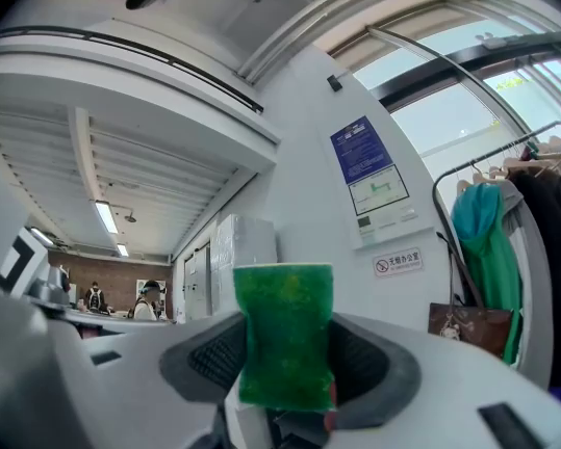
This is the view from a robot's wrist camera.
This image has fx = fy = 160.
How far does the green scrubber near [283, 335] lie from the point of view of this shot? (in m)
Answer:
0.082
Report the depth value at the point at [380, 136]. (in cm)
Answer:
79.6
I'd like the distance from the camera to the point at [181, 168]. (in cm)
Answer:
178.2
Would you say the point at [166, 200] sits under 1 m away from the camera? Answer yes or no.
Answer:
no
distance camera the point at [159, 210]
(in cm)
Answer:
252.6
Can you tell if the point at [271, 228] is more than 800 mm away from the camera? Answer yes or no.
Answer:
yes
